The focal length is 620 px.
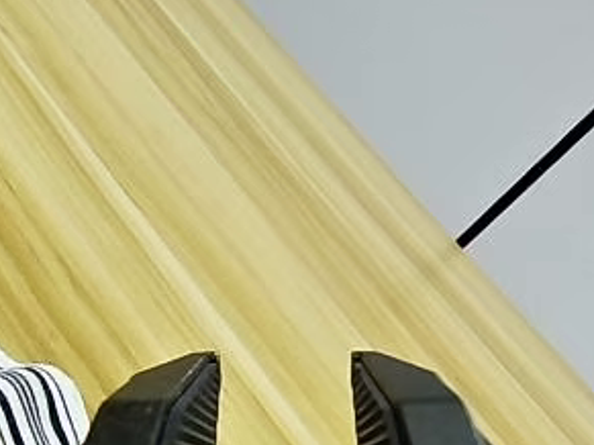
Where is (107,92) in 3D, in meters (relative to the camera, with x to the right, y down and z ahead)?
(-0.127, -0.085, 0.437)

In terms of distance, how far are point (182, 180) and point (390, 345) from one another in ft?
0.597

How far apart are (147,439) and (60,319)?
0.652 ft

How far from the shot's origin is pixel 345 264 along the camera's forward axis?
1.606 ft

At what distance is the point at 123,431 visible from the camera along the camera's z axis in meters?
0.069

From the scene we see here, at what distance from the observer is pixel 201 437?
81 millimetres

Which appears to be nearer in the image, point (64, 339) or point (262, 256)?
point (64, 339)

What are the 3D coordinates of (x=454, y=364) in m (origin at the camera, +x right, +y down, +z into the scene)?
(0.125, 0.113, 0.482)

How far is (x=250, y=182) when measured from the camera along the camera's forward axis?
484 millimetres

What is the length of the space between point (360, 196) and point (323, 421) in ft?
1.170

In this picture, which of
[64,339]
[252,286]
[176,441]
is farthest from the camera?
[252,286]

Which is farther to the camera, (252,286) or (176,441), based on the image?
(252,286)

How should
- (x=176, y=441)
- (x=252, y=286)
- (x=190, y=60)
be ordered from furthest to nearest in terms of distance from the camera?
(x=190, y=60), (x=252, y=286), (x=176, y=441)

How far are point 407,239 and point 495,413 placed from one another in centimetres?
22.3

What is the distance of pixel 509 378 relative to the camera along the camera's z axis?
1.768 feet

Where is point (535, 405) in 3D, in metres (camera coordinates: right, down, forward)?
(0.213, 0.162, 0.533)

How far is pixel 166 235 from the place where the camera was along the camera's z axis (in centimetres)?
34.9

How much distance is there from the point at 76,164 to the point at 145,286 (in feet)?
0.290

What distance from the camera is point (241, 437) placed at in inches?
10.30

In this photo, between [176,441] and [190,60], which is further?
[190,60]

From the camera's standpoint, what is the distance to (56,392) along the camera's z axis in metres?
0.199

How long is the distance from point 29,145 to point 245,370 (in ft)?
0.524

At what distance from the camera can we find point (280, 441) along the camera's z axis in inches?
10.92
